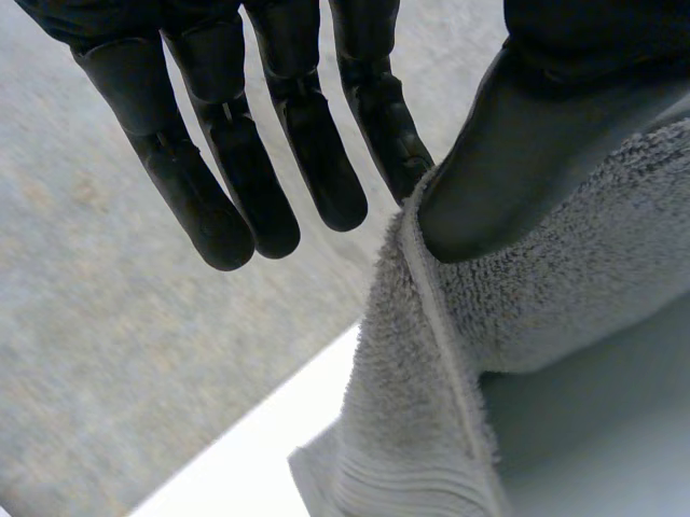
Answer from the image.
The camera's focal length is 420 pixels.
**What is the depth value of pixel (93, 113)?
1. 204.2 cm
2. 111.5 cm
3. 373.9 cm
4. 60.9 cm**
4

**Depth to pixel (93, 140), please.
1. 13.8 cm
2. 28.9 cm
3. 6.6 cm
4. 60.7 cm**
4

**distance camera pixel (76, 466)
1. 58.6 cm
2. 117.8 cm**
1

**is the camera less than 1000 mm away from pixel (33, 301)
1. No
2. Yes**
2

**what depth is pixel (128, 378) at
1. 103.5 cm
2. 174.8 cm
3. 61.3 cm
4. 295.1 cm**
3

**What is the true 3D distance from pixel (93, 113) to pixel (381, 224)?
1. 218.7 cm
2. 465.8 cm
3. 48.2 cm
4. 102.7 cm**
3

